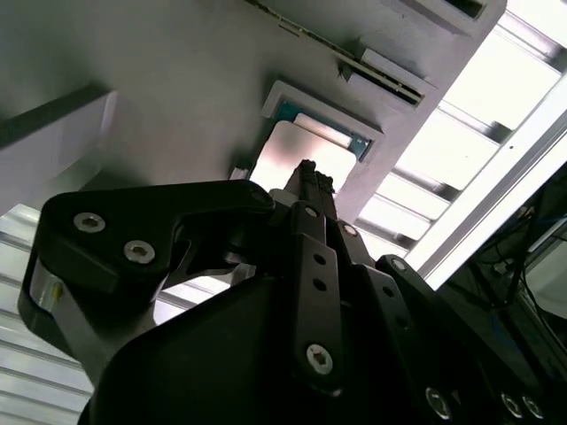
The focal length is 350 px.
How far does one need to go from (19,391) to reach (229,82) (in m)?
0.358

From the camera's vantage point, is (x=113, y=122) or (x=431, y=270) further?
(x=431, y=270)

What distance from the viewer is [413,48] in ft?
0.506

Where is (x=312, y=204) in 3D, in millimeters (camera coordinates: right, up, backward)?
(11, 2, -124)

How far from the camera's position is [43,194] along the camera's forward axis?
205mm

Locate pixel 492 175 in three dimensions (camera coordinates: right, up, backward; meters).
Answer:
(0.116, 0.019, -0.193)

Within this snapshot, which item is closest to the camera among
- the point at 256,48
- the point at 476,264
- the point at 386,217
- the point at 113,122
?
the point at 256,48

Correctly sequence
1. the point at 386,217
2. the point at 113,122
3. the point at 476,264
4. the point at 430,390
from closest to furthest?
the point at 430,390 → the point at 113,122 → the point at 386,217 → the point at 476,264

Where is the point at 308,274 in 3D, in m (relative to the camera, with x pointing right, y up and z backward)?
(0.006, -0.015, -0.084)

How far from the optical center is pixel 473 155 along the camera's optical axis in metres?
0.187

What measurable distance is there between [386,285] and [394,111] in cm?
10.4

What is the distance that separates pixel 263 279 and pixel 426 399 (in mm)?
43

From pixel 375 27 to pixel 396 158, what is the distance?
0.210 ft

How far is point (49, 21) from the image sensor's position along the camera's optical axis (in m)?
0.156

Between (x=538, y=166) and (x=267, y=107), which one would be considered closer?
(x=267, y=107)

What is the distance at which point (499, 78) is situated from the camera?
16.6 cm

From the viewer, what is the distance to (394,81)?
14.1 cm

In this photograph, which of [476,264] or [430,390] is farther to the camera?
[476,264]

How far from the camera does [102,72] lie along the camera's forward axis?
0.166 m

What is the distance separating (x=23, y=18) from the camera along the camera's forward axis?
15.6cm

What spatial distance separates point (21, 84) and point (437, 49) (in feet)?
0.650

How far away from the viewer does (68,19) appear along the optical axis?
155 mm
